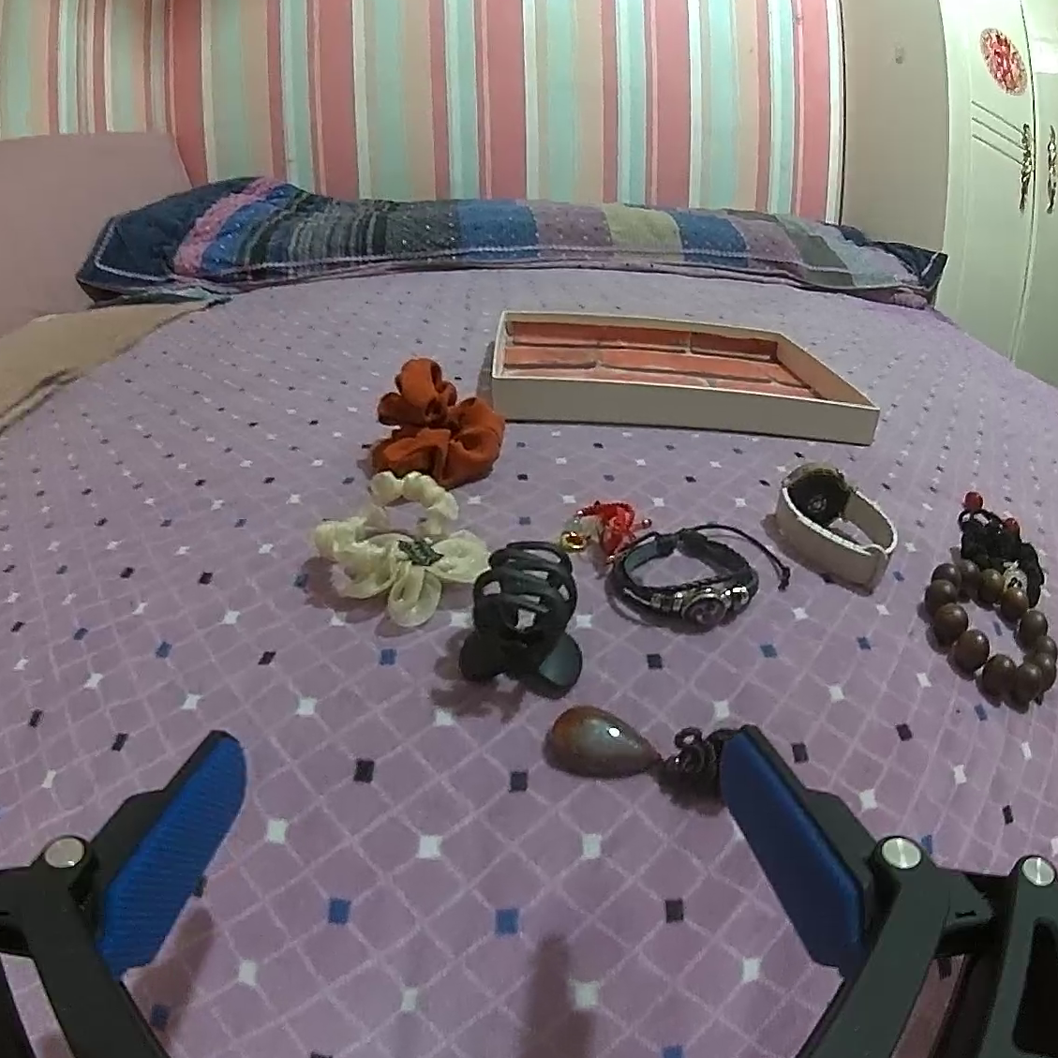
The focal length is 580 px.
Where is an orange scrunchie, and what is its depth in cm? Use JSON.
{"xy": [444, 439], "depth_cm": 32.6}
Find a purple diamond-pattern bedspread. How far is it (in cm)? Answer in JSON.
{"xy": [434, 946], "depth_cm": 14.4}
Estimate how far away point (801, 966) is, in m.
0.13
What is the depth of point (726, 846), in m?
0.16
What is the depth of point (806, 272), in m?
1.11
